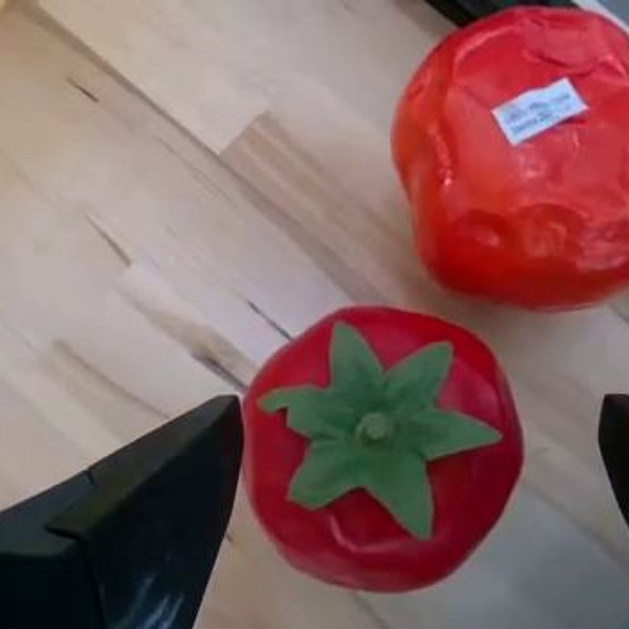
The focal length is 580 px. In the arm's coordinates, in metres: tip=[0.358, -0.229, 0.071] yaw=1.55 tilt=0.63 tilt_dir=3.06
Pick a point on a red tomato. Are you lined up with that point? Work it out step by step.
Red tomato: at (382, 448)
Spot straight below the gripper: (421, 425)
Gap right in the picture ≈ -0.008 m
Gap up in the picture ≈ -0.005 m
Picture right, in the arm's axes = (cos(yaw), sin(yaw)) = (cos(1.55), sin(1.55)) = (0.021, 1.000)
Picture up, in the arm's axes = (-sin(yaw), cos(yaw)) = (-1.000, 0.021)
Move = gap right × picture right + gap up × picture up = -0.008 × (0.021, 1.000) + (-0.005) × (-1.000, 0.021) = (0.005, -0.008) m
Goal = tip + move = (0.358, -0.229) + (0.005, -0.008) = (0.363, -0.237) m
Length of the move = √(0.005² + (-0.008)²) = 0.009 m
Lined up (within 0.02 m)? 0.009 < 0.02, so yes
